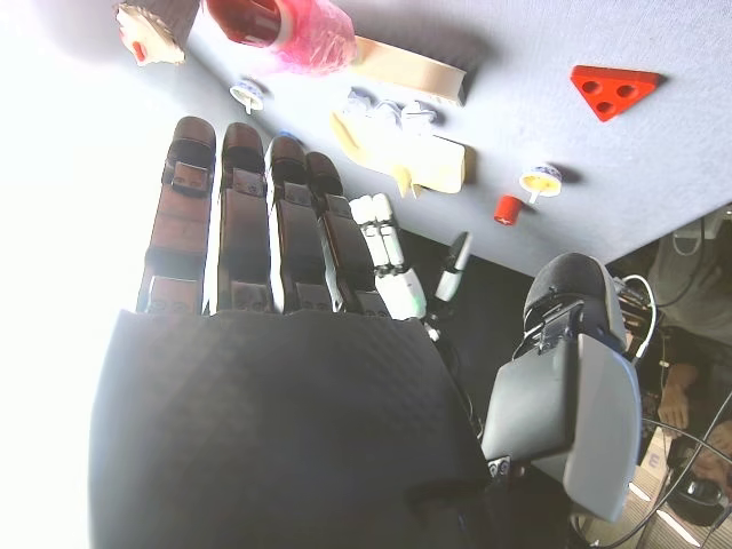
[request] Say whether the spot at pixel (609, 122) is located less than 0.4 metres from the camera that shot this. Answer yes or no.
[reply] yes
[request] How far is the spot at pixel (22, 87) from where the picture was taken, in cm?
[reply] Somewhere near 37.1 centimetres.
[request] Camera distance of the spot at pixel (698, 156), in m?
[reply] Estimated at 0.272 metres.
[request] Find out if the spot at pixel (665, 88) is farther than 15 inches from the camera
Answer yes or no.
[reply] no
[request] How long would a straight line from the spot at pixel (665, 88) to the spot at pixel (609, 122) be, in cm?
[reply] Just about 5.2 centimetres.
